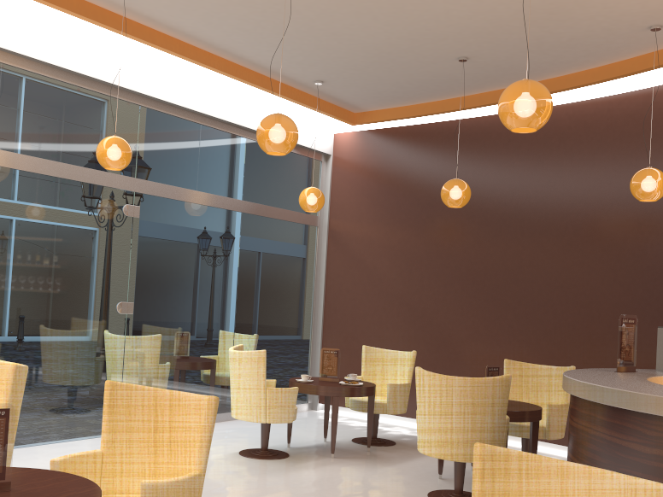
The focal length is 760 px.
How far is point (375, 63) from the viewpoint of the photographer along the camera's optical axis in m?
8.03

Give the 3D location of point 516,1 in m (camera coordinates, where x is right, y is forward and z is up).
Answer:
(1.49, 6.28, 2.00)

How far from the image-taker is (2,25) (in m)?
6.49

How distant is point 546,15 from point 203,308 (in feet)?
15.3

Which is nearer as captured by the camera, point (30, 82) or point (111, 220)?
point (30, 82)

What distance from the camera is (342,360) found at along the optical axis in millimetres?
10076

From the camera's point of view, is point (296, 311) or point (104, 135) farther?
point (296, 311)

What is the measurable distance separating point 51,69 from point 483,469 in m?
5.88

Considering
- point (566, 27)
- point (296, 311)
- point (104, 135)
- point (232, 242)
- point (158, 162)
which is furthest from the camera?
point (296, 311)

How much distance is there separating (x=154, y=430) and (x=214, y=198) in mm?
5180

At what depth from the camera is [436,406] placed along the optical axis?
5.70 meters

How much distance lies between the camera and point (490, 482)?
260 cm

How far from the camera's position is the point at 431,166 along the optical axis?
9555mm

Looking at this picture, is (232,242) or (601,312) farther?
(232,242)

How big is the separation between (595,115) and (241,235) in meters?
4.17

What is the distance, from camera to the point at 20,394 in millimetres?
4389

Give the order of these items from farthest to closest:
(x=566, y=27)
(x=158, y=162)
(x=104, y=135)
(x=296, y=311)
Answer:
(x=296, y=311)
(x=158, y=162)
(x=104, y=135)
(x=566, y=27)

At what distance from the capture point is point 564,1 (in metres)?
6.24

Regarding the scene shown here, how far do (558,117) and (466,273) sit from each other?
2.05 m

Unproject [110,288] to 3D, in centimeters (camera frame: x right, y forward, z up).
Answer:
(-222, 752, -40)

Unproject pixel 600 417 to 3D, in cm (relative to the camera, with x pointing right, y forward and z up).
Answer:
(153, 435, -96)

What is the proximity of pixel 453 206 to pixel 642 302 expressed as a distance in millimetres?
2079

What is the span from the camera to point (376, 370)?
8500 millimetres
